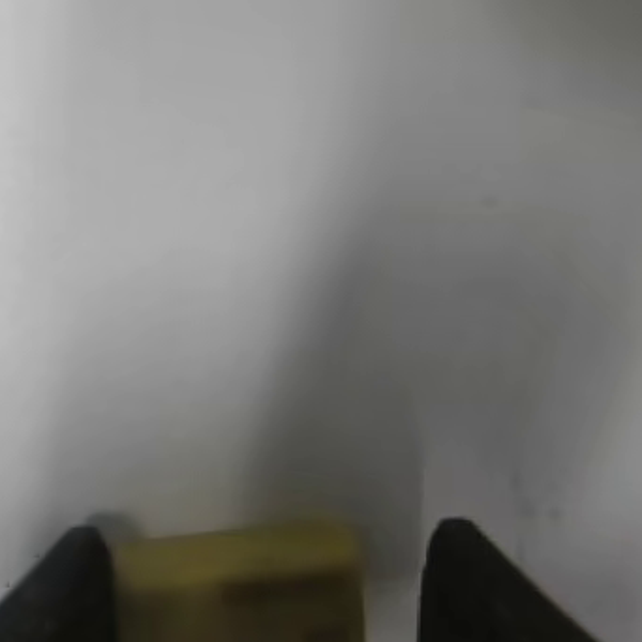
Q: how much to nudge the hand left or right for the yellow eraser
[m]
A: left 0.005 meters
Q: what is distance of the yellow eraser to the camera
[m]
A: 0.112 meters
